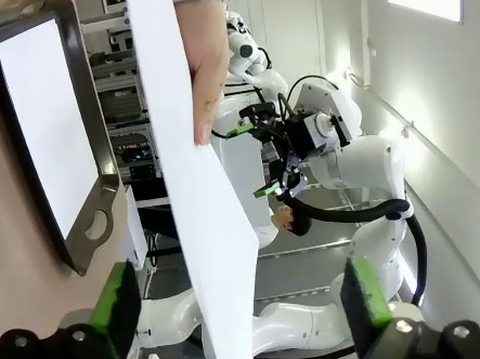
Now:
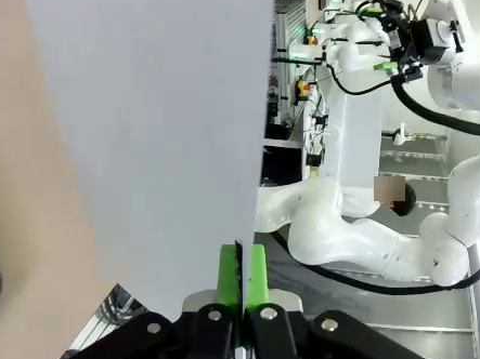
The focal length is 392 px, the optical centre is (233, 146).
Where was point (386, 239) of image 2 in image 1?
[300, 318]
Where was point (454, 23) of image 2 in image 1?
[336, 118]
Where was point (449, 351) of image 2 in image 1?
hidden
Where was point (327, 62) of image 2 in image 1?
hidden
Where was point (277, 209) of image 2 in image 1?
[183, 319]
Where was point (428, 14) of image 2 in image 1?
[303, 104]
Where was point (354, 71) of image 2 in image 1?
[224, 116]
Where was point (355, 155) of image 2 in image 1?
[242, 195]
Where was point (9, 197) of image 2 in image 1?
out of view
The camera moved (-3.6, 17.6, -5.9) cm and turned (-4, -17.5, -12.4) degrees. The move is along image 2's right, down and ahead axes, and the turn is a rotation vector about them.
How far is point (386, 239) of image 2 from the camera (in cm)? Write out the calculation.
Same point in image 1: (300, 318)
Lens distortion: too large to triangulate
Depth by eye ≈ 86.9 cm
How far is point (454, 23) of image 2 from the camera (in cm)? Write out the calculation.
Same point in image 1: (336, 118)
Lens distortion: too large to triangulate
Depth by eye ≈ 56.0 cm
